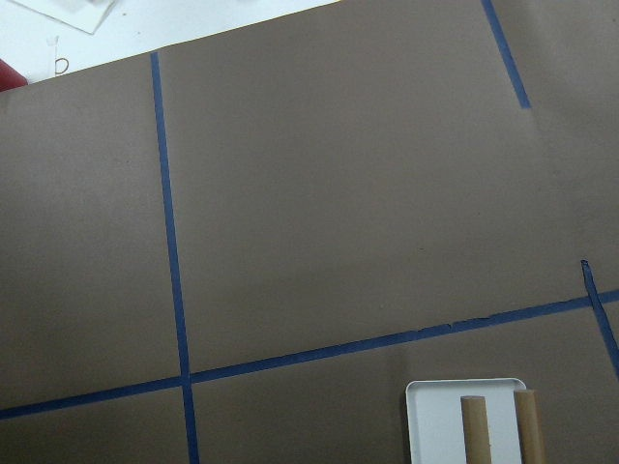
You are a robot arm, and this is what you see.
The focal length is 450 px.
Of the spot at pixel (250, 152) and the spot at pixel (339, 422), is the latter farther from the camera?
no
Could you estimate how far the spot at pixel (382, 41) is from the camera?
Depth: 523 mm.
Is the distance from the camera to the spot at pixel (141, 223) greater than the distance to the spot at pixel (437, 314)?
yes
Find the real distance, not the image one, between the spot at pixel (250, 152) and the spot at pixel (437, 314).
Best guess: 267 mm.
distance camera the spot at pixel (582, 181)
Approximately 447 mm.
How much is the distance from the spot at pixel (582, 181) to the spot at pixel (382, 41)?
265 mm or so.
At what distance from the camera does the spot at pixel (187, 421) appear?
442 mm.
